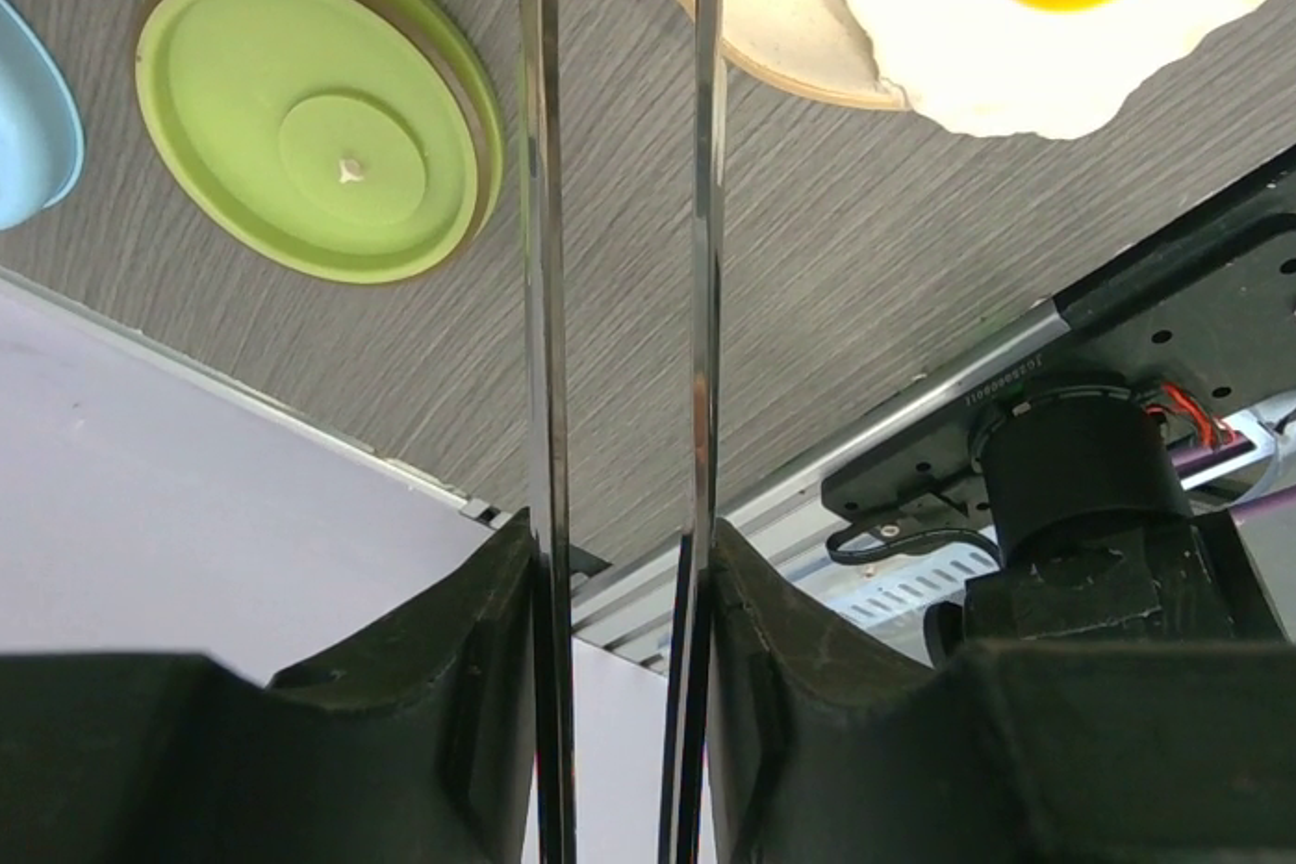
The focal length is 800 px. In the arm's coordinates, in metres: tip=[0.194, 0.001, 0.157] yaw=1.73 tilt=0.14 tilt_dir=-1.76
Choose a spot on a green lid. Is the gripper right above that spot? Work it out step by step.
Green lid: at (314, 95)
Going straight down, the gripper lands at: (686, 136)
Error right in the image ≈ -0.112 m
Error up in the image ≈ 0.012 m
Image right, in the arm's axes = (cos(yaw), sin(yaw)) = (cos(1.73), sin(1.73)) = (-0.159, 0.987)
Image up, in the arm's axes = (-sin(yaw), cos(yaw)) = (-0.987, -0.159)
Move = error right * image right + error up * image up = -0.112 * (-0.159, 0.987) + 0.012 * (-0.987, -0.159) = (0.006, -0.112) m
Target = tip + move = (0.194, 0.001) + (0.006, -0.112) = (0.200, -0.111) m
Distance to move = sqrt(0.006^2 + (-0.112)^2) = 0.112 m
Lined up (within 0.02 m)? 0.112 >= 0.02, so no
